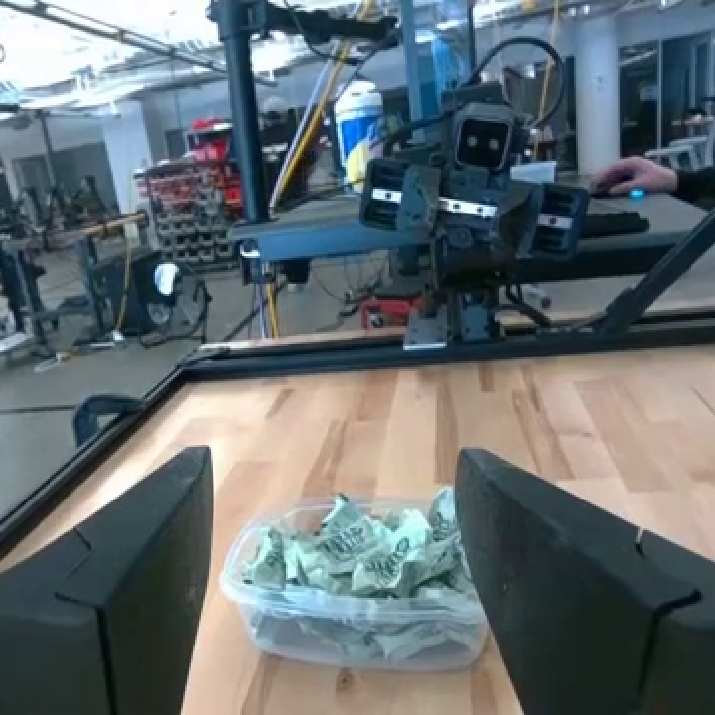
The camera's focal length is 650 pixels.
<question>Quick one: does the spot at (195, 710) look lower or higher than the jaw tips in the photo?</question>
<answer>Lower.</answer>
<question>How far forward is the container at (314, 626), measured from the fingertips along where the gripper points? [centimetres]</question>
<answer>Roughly 14.3 cm.</answer>
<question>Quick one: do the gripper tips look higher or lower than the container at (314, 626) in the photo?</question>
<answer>Higher.</answer>
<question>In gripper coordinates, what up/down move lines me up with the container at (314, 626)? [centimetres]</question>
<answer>Down: 16.2 cm.</answer>
